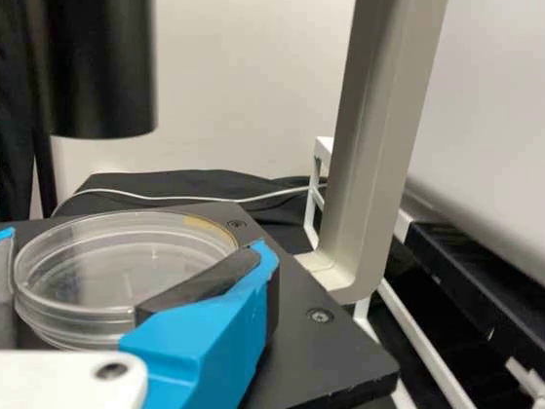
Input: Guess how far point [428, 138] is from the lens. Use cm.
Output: Approximately 39.1 centimetres.
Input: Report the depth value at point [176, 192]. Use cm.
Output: Estimated at 71.3 centimetres.
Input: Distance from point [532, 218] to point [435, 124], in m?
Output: Around 0.131 metres, point to point.
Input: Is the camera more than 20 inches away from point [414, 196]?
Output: no
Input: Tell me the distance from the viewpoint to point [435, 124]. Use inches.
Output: Point [435, 124] sits about 15.0 inches away.
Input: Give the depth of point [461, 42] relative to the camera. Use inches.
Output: Around 13.5 inches.
